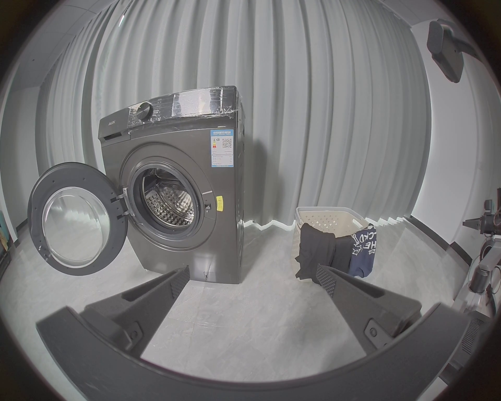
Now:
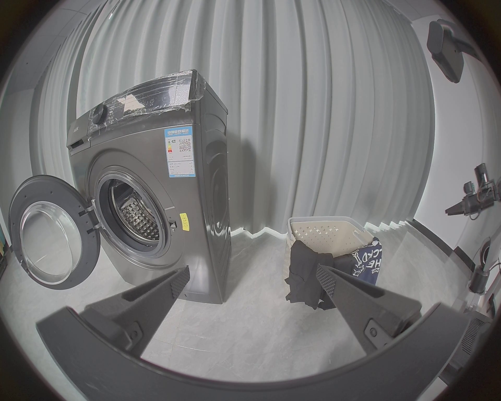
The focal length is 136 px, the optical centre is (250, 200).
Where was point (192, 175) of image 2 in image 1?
[231, 165]
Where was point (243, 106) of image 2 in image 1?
[256, 110]
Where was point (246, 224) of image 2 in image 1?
[256, 217]
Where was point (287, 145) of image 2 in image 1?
[294, 146]
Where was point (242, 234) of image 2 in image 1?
[251, 226]
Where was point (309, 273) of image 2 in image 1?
[316, 249]
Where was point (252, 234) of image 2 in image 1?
[262, 226]
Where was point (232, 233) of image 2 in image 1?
[244, 225]
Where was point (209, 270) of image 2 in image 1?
[232, 250]
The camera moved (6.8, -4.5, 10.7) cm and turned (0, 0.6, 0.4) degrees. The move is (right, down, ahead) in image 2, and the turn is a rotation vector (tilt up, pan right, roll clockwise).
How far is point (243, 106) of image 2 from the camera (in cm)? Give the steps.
Match in image 1: (256, 110)
Lens distortion: too large to triangulate
Estimated depth ≈ 73.5 cm
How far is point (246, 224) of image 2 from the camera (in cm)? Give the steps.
Match in image 1: (256, 217)
Lens distortion: small
Corrected for the turn = (256, 217) rotated by (0, -0.6, -0.4) degrees = (255, 217)
Shift in x = 255 - 246 = 9 px, too small to triangulate
Estimated depth ≈ 104.9 cm
